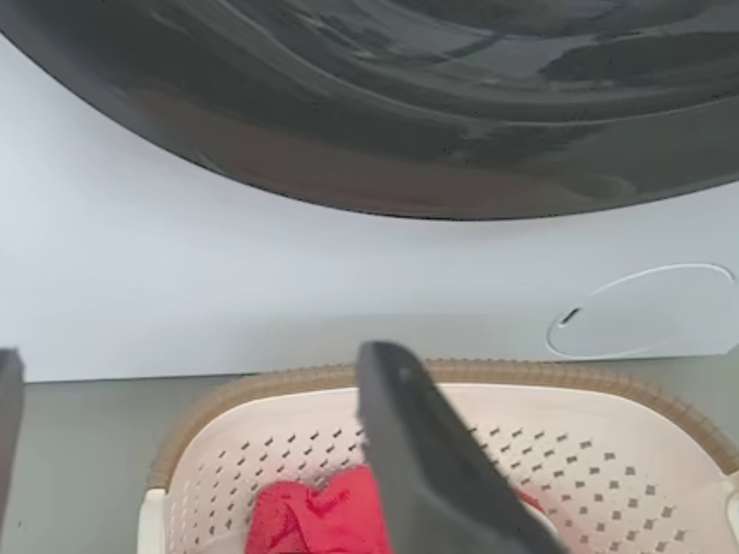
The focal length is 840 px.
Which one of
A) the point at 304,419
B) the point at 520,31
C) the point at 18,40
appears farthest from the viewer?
the point at 304,419

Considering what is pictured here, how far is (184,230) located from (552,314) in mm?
247

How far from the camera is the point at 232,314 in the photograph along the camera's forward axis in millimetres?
469

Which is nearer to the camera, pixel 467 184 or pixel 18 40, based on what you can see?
pixel 18 40

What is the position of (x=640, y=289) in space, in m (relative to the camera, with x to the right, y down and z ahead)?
(0.154, 0.006, 0.529)

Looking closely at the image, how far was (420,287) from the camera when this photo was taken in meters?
0.481

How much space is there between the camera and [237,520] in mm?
465

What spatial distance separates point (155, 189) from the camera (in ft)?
1.194

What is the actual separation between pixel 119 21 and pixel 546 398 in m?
0.299

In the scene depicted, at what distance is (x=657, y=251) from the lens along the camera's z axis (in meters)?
0.498

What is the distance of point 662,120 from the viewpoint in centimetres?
34.8

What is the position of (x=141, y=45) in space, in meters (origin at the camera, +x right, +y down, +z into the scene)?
(-0.074, -0.076, 0.263)

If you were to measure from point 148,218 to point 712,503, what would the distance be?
30.9cm

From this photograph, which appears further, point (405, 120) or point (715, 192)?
point (715, 192)

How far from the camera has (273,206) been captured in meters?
0.392

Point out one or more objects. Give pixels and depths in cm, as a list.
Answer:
- basket [616,458]: 48.1 cm

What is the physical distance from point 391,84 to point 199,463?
205 millimetres

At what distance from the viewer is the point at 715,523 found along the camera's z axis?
1.473ft
